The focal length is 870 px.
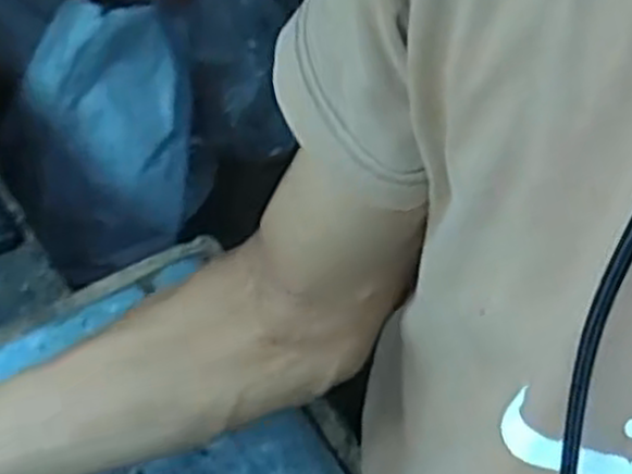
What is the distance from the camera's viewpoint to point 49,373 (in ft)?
1.439

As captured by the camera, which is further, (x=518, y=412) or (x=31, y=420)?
(x=31, y=420)

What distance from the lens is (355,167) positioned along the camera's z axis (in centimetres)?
32.0

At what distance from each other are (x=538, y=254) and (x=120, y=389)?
241mm

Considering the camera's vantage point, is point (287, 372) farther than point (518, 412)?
Yes

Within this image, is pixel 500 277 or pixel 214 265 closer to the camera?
pixel 500 277

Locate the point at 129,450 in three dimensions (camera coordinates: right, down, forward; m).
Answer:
(-0.094, 0.108, 0.433)

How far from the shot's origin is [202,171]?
1749 mm

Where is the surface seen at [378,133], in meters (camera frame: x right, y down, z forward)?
(0.021, -0.036, 0.303)

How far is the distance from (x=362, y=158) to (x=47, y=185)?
1.092 m

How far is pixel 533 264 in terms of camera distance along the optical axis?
27.3cm

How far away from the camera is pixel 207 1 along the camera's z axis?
6.035 ft

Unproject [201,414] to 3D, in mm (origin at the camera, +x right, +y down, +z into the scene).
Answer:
(-57, 89, 430)

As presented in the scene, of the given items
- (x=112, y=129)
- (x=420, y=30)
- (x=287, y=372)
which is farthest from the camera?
(x=112, y=129)

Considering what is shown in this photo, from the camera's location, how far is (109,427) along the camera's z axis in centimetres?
43.0

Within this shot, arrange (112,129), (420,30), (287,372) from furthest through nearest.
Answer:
(112,129) > (287,372) > (420,30)

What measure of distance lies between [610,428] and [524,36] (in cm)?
12.6

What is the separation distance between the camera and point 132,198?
1414 mm

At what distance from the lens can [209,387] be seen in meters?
0.426

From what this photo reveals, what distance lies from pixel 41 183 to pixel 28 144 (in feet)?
0.205

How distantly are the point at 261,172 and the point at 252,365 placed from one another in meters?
1.394

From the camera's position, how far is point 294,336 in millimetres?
412

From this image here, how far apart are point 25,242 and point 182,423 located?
33.8cm
